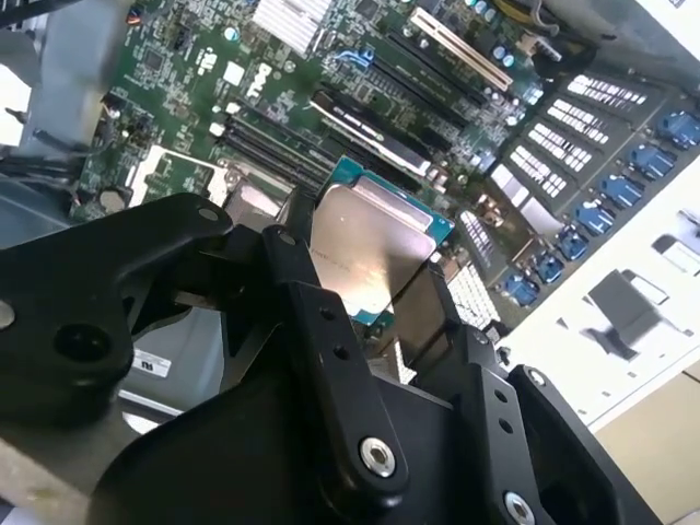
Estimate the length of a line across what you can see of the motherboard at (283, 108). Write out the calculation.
Physical size ≈ 32.6 cm
Edge pixels: (104, 110), (531, 106)
Apparent size = √((531 - 104)² + (110 - 106)²) = 427 px
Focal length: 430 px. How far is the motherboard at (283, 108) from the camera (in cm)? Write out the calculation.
Depth = focal length · physical size / apparent size = 430 · 32.6 / 427 = 32.8 cm
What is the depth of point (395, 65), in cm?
31.7
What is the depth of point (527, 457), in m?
0.078
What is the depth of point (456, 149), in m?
0.352
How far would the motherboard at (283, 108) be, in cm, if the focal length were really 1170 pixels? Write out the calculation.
Depth = focal length · physical size / apparent size = 1170 · 32.6 / 427 = 89.3 cm
